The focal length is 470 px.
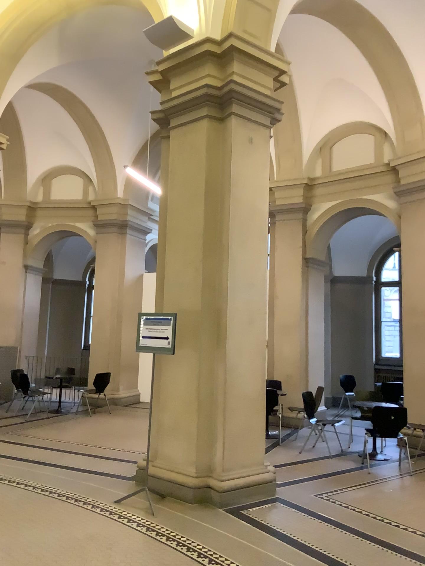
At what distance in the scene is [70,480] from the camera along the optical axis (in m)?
4.88

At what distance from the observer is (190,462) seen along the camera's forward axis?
4.70m

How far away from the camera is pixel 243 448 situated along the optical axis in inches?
190

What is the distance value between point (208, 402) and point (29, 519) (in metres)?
1.86

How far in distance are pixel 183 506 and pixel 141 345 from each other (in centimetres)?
154

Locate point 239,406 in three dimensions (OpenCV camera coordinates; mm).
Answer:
(264, 1290, 4852)

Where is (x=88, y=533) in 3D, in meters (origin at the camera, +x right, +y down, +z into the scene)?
(-0.99, 1.99, 3.73)

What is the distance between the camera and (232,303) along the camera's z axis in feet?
16.0

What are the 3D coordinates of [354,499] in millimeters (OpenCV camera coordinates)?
(1380, 2142, 4629)

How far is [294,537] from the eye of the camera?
3.77 meters

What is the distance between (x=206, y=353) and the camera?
482 cm

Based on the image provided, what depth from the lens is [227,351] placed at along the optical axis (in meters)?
4.82

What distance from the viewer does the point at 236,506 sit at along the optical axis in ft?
14.2

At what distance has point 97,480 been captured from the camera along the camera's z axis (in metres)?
4.90
